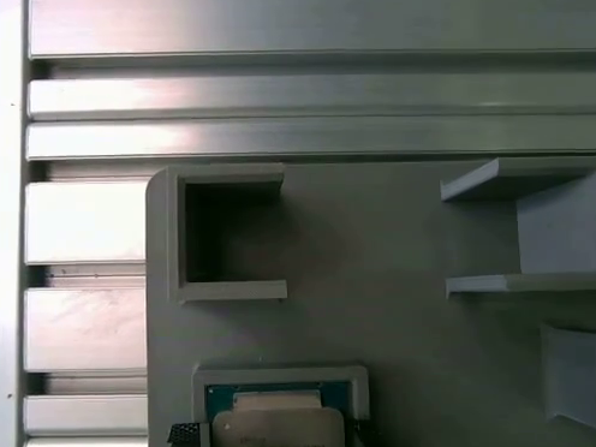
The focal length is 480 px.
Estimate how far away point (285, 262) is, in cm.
17.2
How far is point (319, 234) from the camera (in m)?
0.173
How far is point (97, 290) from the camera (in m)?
0.178
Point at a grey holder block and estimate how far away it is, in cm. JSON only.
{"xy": [562, 196], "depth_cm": 14.8}
